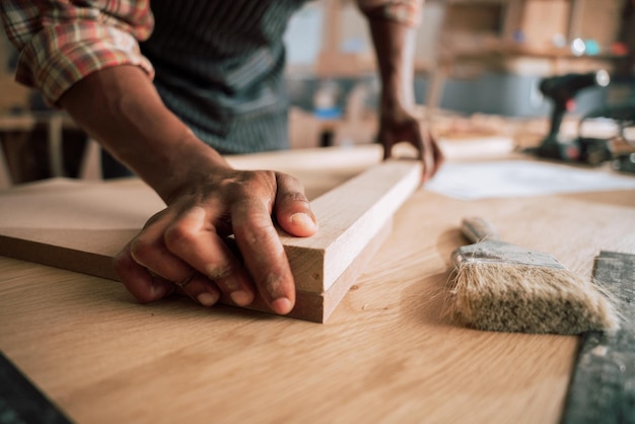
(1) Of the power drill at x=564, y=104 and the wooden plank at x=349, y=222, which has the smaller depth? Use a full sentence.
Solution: Comparing the power drill at x=564, y=104 with the wooden plank at x=349, y=222, the nearer to the camera is the wooden plank.
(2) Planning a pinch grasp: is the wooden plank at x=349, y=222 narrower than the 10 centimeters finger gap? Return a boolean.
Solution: true
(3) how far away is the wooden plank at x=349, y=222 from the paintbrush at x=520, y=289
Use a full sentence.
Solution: distance from the paintbrush at x=520, y=289 to the wooden plank at x=349, y=222 is roughly 14.0 centimeters
